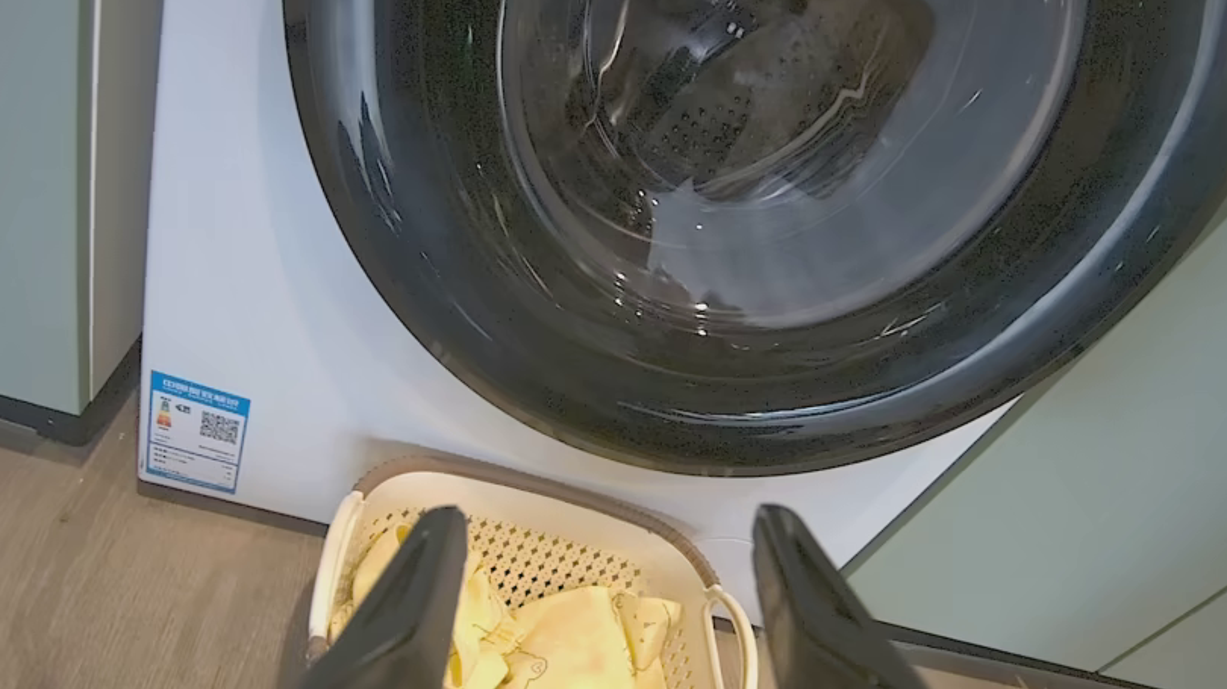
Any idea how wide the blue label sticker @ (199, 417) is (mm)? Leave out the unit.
73
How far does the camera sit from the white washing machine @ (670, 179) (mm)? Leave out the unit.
450
